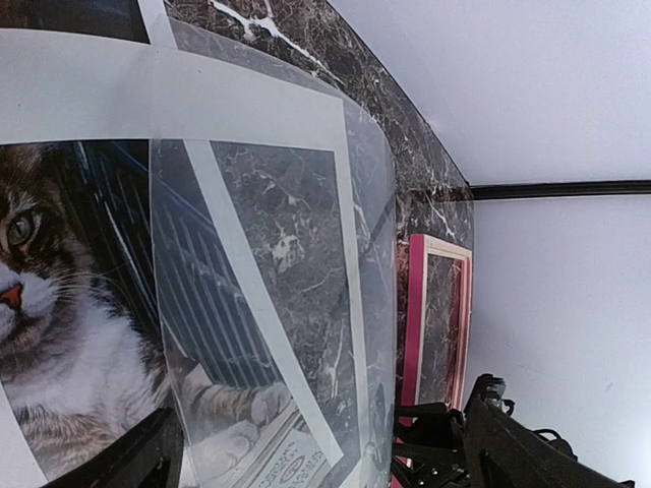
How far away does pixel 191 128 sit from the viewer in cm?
16.7

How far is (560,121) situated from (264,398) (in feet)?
1.962

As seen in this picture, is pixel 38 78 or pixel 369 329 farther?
pixel 369 329

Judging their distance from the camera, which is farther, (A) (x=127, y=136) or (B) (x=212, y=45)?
(B) (x=212, y=45)

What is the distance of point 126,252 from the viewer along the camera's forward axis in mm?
137

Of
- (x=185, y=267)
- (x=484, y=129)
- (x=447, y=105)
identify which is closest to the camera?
(x=185, y=267)

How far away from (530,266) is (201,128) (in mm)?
877

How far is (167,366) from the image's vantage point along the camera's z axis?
5.93 inches

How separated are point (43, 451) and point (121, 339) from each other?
0.064 m

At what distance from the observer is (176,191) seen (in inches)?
6.26

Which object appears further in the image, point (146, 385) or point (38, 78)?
point (146, 385)

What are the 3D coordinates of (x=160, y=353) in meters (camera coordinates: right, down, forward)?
(-0.074, 0.051, 0.148)

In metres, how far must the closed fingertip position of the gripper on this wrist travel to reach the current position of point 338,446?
0.218

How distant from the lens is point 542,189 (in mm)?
769

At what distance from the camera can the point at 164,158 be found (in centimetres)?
15.3

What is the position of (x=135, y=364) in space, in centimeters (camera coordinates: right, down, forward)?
(-8.2, 5.4, 13.7)

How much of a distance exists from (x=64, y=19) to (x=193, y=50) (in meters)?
0.076

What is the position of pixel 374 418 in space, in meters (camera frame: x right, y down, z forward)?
(0.063, 0.187, 0.343)

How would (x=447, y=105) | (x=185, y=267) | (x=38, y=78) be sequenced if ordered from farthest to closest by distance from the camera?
(x=447, y=105) > (x=185, y=267) > (x=38, y=78)

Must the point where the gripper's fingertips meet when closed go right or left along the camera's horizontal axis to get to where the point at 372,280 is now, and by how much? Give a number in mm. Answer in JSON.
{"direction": "right", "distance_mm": 52}

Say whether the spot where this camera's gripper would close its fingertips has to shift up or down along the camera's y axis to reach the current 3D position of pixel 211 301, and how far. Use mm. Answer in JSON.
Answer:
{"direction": "up", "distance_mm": 25}

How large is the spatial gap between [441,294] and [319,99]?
0.404 m

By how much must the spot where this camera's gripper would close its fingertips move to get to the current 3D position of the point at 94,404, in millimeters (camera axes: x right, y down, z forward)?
(-98, 14, 26)

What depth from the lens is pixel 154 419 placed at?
0.083 m

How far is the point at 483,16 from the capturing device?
0.288 metres

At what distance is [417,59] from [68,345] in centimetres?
45.0

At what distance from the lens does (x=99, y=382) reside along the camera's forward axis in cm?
12.2
